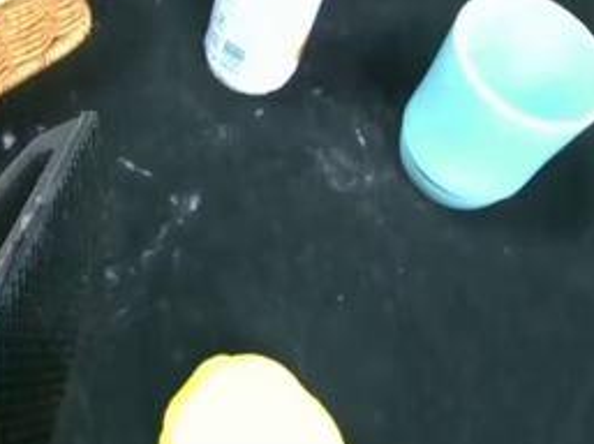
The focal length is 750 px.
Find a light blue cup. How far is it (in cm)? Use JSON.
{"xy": [509, 72], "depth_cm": 37.7}
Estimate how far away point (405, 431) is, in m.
0.33
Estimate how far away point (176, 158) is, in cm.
37.0
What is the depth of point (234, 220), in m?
0.36
